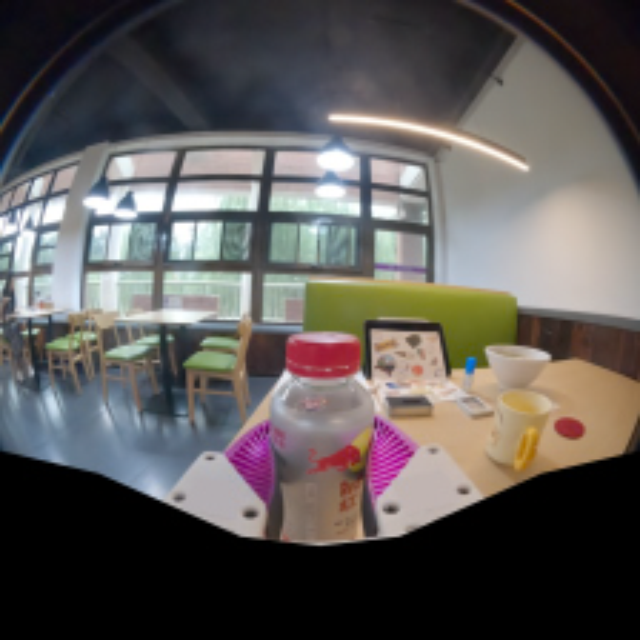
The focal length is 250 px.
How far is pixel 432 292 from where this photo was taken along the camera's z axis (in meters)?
1.161

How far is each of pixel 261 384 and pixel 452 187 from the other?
3.238 m

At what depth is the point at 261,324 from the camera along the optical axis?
295.2 centimetres

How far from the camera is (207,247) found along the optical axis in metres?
2.788

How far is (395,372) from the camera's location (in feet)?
2.074

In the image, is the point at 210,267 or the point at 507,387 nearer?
the point at 507,387

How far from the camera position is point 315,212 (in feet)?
9.578

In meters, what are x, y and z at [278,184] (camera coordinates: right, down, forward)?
(-0.548, -1.709, 2.821)

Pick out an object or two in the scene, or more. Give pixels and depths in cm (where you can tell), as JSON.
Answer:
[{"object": "green sofa", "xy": [415, 310], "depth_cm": 115.6}, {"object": "yellowish cup", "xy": [518, 427], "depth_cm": 21.2}, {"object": "clear plastic bottle", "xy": [321, 435]}, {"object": "red coaster-like disc", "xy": [570, 430]}, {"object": "white bowl", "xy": [515, 367], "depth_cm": 43.9}, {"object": "wooden table", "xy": [587, 401]}]

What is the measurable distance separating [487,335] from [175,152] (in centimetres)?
411.8

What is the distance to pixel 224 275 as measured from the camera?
2858mm

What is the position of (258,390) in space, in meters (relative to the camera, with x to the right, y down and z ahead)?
(-0.664, 0.752, 2.502)

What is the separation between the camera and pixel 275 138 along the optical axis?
262.4cm

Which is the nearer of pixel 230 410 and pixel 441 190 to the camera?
pixel 230 410

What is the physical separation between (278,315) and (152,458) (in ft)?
7.115

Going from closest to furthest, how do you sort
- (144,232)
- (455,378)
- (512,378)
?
(512,378)
(455,378)
(144,232)

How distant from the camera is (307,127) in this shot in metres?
2.511

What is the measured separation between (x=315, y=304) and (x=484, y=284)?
1.751 meters
